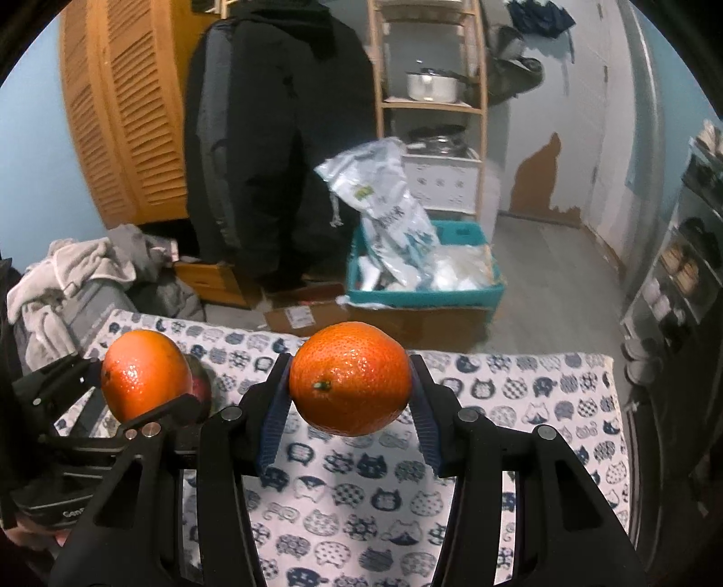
[request] Which is further into the scene, the surface at (420, 399) or the surface at (562, 129)? Reply in plain English.
[reply] the surface at (562, 129)
[request] What depth does the camera see the surface at (438, 377) at? Answer in inches. Reply in plain English.
[reply] Roughly 15.4 inches.
[request] Distance from the surface at (350, 477) to the surface at (438, 377)? Answer in inches. Reply in plain English.
[reply] Roughly 7.7 inches in a straight line.
[request] What's the depth to the surface at (350, 477)? Answer in inches. Reply in plain English.
[reply] It's 12.0 inches away.
[request] Range to the surface at (300, 420)? Answer in inches. Reply in plain English.
[reply] Somewhere near 14.2 inches.
